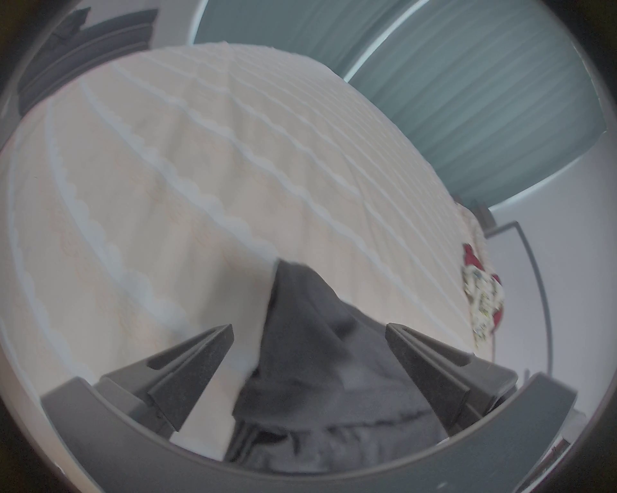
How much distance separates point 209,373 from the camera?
62 mm

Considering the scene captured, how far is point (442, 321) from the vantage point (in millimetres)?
268

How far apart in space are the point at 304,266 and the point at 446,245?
527 mm

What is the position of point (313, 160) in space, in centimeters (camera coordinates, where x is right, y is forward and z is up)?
(0.9, 21.4, 11.9)

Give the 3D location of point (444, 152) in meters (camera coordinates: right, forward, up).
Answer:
(1.137, 1.021, 0.782)

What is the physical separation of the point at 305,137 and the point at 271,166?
106mm

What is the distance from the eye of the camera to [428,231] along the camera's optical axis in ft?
1.21

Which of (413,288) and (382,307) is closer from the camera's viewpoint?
(382,307)

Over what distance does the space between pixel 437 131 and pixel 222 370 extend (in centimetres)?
166.8

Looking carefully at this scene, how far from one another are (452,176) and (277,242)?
70.81 inches

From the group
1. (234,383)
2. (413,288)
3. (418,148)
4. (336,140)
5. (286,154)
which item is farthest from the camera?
(418,148)

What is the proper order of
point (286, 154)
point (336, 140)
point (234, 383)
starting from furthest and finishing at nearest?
1. point (336, 140)
2. point (286, 154)
3. point (234, 383)

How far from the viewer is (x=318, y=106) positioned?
1.025 feet

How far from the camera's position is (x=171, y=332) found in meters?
0.08

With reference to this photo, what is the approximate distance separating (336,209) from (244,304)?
149 millimetres

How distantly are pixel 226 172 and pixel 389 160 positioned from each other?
17.17 inches

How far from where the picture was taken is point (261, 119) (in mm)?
193

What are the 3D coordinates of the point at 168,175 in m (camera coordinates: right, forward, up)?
(-0.116, 0.109, 0.060)

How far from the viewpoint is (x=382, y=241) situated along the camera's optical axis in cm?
23.2

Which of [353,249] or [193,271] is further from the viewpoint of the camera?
[353,249]

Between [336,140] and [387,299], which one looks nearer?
[387,299]

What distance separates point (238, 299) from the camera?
0.11 meters

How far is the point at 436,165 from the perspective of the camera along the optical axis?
113.3cm
